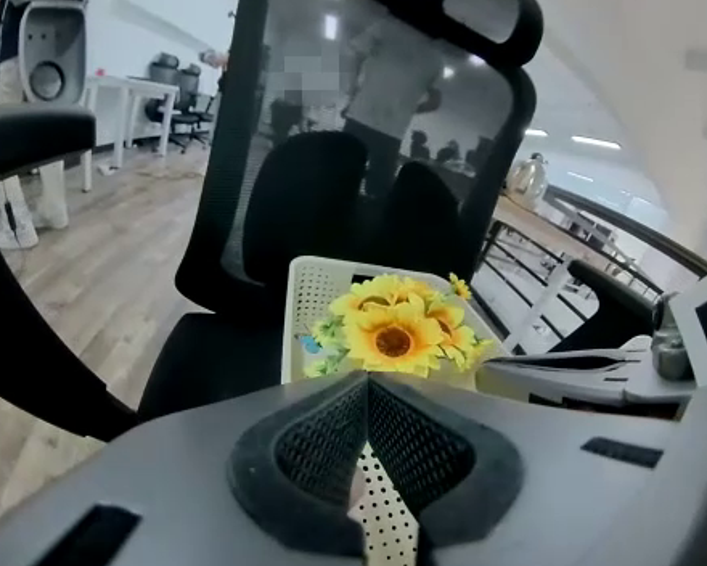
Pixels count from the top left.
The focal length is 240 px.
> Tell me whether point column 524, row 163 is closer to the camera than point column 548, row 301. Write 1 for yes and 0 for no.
1
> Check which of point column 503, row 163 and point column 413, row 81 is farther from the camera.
point column 503, row 163
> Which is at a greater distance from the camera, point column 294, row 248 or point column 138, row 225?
point column 138, row 225
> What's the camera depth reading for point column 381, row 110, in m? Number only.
0.295
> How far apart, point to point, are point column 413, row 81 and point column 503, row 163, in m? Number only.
0.222
